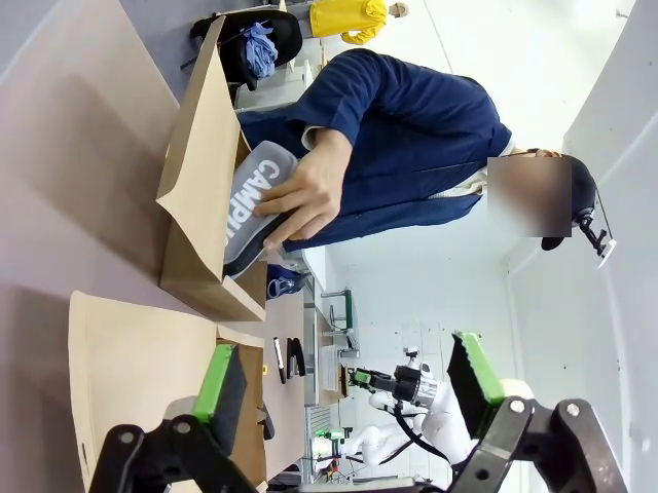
(1) Camera distance of pixel (332, 472)? (in m) Round it. Just the number.
Solution: 2.2
(2) What is the depth separation between pixel (350, 105) and pixel (504, 255), the farther of the two? (in m) Round it. Just the number.
Solution: 3.4
(3) Find the distance between pixel (340, 303) and the camera. (in m) Round it. Just the number.
Solution: 2.7
(4) I want to know how far pixel (504, 255) is from pixel (351, 249). (in m) Round it. Just the number.
Solution: 1.8
(5) Could you check which is nearer to the camera, pixel (112, 464) or pixel (351, 249)?
Solution: pixel (112, 464)
(6) Estimate the distance that separates pixel (138, 468) and pixel (350, 105). (in m) Round it. Just the number.
Solution: 0.5
